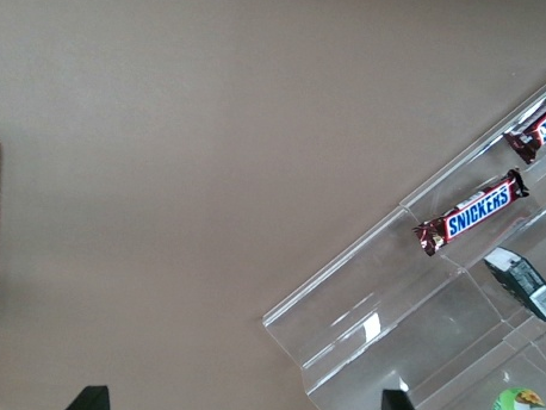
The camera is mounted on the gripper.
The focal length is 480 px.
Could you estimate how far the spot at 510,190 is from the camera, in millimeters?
Roughly 524mm.
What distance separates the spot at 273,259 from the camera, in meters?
Roughly 0.604m.
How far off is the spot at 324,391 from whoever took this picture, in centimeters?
Roughly 59.8cm.
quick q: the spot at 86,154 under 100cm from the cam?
Yes.
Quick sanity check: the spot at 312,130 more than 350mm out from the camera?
Yes.
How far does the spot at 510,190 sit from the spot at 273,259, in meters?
Roughly 0.289m.
